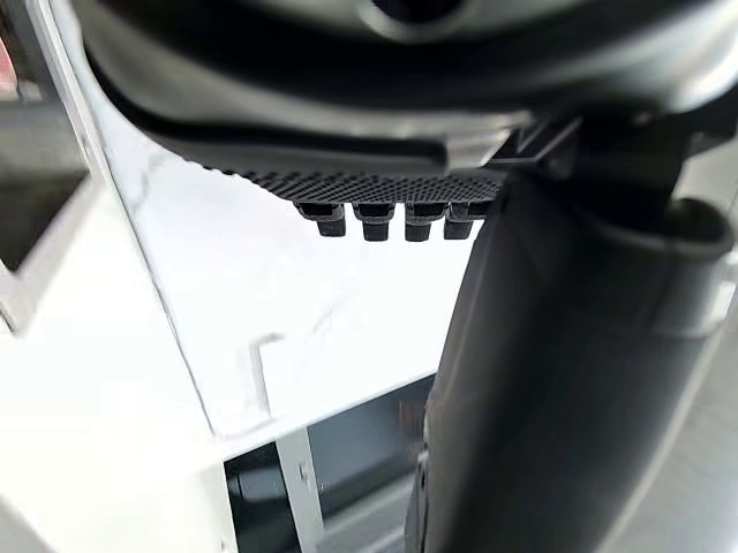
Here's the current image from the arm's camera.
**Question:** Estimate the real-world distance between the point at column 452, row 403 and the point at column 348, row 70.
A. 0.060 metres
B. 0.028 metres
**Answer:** A

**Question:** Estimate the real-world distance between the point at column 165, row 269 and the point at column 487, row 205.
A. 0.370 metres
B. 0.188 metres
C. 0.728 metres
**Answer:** C

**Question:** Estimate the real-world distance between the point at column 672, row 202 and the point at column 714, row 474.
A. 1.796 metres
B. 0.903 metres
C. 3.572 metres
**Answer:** A

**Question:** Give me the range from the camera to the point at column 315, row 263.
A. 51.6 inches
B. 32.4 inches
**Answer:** B

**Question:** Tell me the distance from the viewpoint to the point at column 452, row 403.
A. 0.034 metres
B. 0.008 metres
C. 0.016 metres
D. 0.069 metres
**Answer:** D

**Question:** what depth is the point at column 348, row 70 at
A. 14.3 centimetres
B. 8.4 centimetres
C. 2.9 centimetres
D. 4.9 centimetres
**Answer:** D

